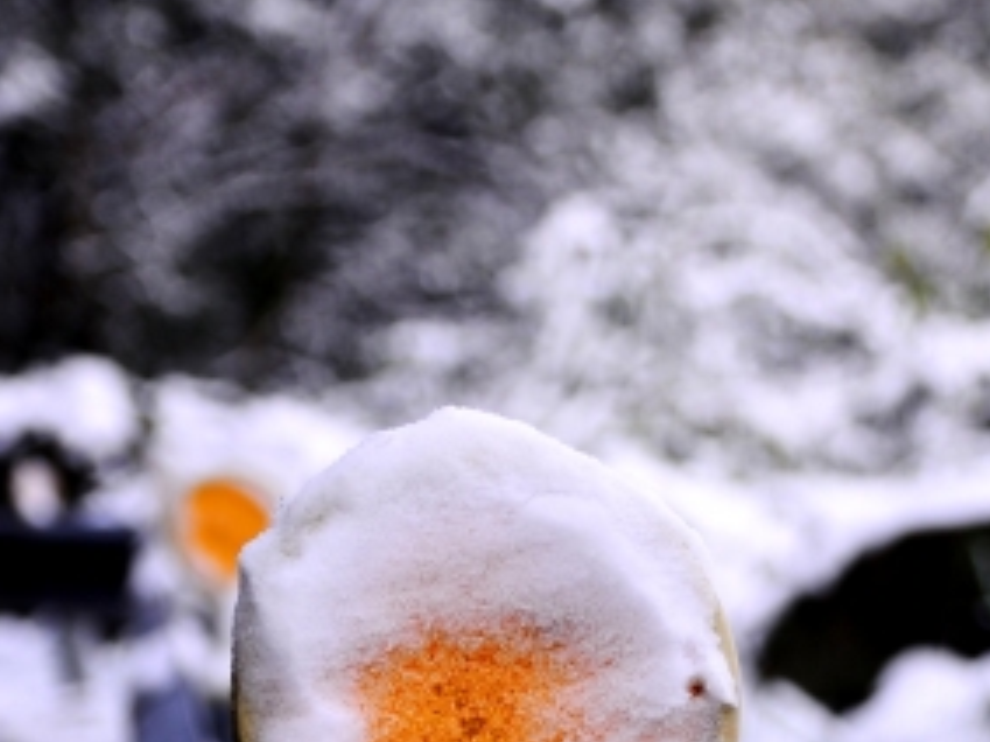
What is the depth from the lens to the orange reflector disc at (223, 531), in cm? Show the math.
Opposite edges: (249, 486), (195, 568)
Physical span parallel to the image plane ≈ 20.1 cm
Span in the image = √((249 - 195)² + (568 - 486)²) = 98 px
Focal length ≈ 2060 px
Distance = focal length · physical span / span in the image = 2060 · 20.1 / 98 = 422.5 cm
